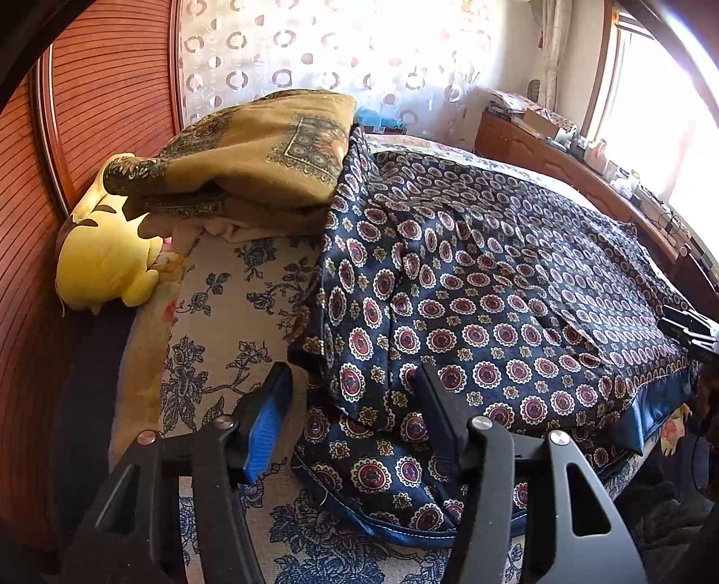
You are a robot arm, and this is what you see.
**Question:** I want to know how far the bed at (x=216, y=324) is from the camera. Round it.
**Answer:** 5 in

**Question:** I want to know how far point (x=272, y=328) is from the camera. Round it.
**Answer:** 5 in

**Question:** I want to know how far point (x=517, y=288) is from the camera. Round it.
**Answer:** 7 in

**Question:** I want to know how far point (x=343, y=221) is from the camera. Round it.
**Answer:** 5 in

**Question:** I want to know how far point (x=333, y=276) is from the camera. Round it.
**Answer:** 5 in

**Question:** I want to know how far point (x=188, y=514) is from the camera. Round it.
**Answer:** 3 in

